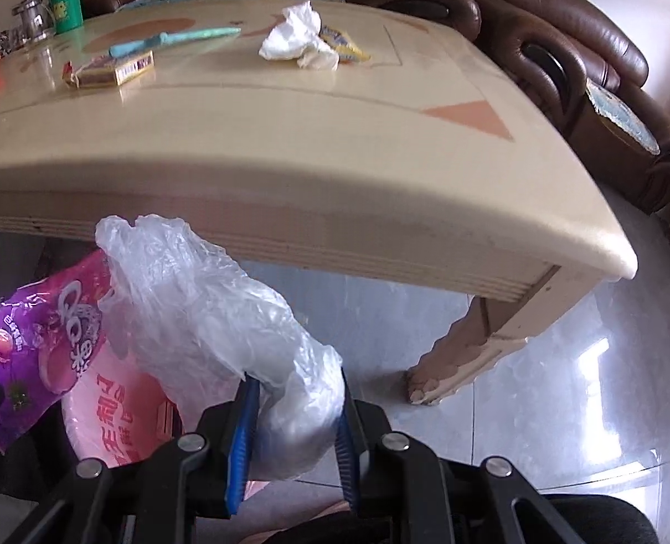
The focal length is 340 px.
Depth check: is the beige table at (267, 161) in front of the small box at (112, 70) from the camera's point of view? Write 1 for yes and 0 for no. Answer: 1
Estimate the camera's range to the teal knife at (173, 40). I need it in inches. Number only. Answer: 12.0
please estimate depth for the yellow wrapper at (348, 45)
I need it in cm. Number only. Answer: 31.0
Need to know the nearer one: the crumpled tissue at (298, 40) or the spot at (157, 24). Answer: crumpled tissue at (298, 40)
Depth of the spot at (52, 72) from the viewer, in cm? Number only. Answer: 30.7
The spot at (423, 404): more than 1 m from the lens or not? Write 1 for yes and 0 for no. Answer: 0
